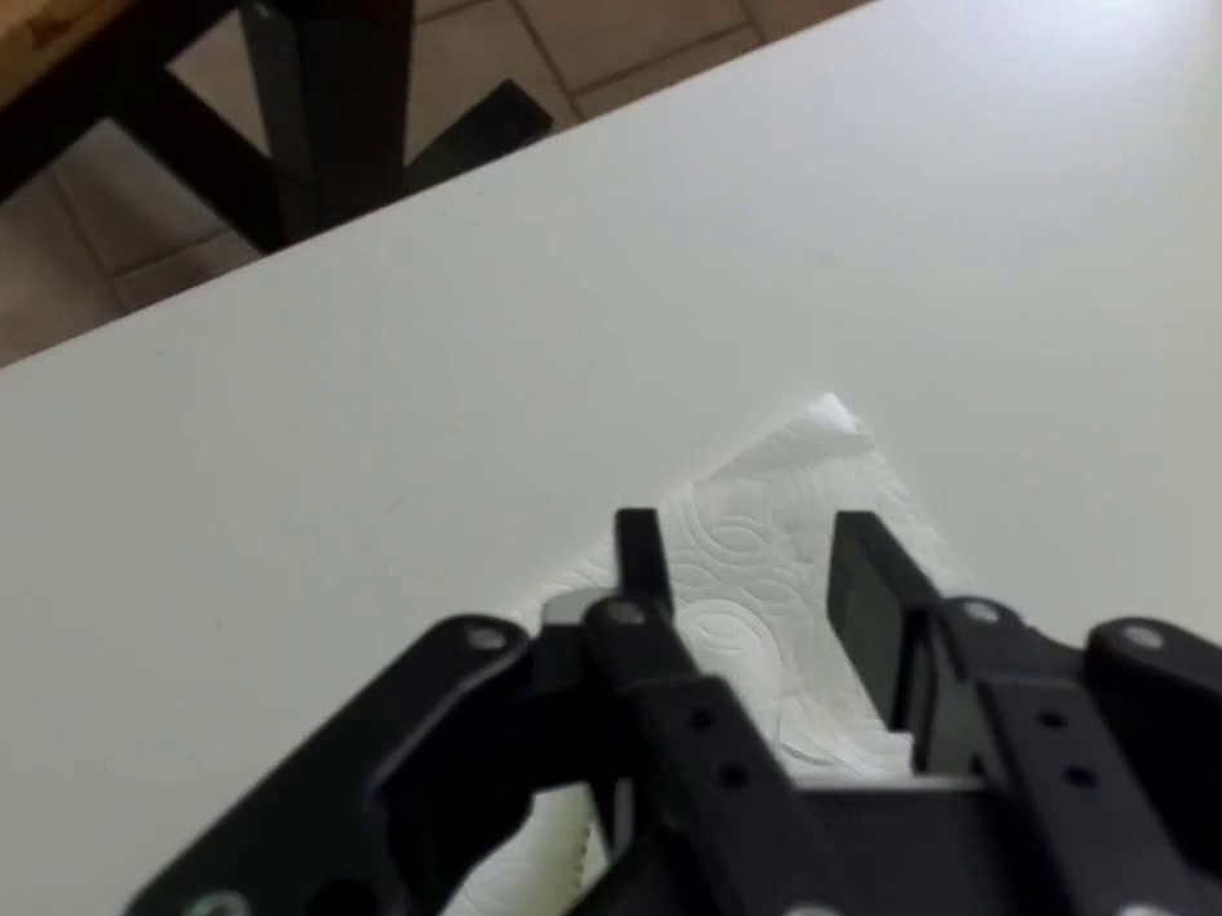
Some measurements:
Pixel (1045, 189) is 0.0 centimeters above the table.
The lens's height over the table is 38.3 centimeters.
